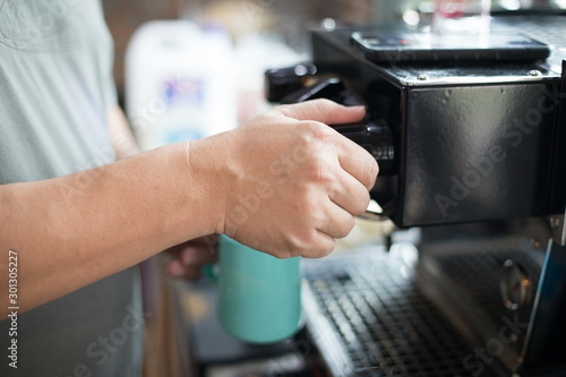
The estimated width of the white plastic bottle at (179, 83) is 15.2 cm.
